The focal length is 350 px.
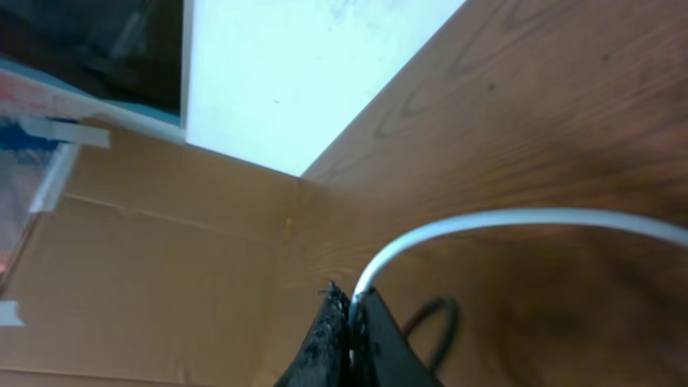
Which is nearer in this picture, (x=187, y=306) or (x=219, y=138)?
(x=187, y=306)

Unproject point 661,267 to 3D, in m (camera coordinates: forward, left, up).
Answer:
(0.194, -0.181, -0.042)

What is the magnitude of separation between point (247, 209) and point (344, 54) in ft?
1.931

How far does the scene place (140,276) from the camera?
86.6cm

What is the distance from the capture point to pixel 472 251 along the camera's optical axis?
1.086ft

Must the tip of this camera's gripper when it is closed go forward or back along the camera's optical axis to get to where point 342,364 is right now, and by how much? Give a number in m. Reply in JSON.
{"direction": "back", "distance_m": 0.030}

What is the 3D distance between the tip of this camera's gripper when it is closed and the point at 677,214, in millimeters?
215

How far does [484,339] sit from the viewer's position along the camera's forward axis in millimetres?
290

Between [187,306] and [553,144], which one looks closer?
[553,144]

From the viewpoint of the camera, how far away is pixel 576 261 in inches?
9.37

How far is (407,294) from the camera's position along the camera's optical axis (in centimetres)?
40.7

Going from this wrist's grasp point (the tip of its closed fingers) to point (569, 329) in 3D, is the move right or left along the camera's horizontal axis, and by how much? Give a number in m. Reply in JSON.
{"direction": "right", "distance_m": 0.153}

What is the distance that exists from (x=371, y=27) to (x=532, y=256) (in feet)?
1.378

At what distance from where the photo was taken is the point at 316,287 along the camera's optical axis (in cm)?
68.7

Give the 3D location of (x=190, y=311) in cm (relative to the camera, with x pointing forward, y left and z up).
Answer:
(88.1, 38.1, -30.3)

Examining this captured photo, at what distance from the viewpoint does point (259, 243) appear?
1.006 meters

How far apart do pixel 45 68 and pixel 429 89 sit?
41.01 inches

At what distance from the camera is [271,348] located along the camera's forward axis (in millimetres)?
850

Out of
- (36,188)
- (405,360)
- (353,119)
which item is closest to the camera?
(405,360)

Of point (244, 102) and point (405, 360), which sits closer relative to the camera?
point (405, 360)

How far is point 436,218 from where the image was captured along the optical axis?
394 millimetres

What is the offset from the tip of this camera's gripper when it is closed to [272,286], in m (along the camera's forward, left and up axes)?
(0.883, 0.191, -0.231)

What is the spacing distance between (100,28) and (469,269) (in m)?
0.939

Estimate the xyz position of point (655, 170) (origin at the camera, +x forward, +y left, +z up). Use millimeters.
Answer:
(210, -191, 13)

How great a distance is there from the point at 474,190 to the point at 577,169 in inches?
4.10

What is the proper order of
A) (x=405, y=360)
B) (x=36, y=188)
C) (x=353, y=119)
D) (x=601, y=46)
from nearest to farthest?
(x=405, y=360), (x=601, y=46), (x=353, y=119), (x=36, y=188)

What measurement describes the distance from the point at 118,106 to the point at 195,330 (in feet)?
2.162
